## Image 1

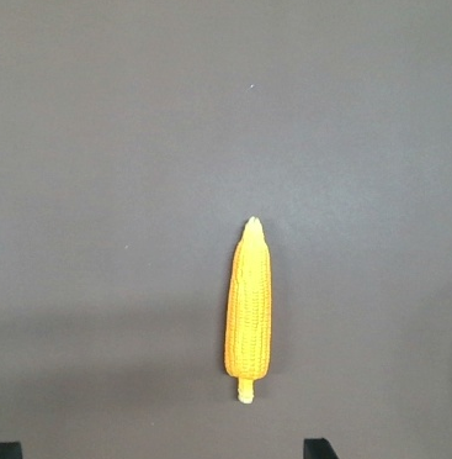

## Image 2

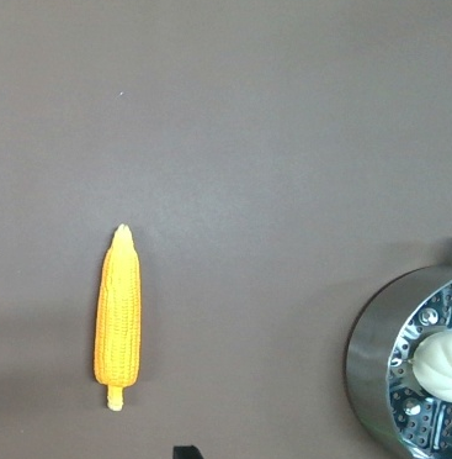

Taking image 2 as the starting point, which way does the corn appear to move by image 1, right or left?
Right.
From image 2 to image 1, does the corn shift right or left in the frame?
Right.
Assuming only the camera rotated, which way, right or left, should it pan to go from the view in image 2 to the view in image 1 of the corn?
Left.
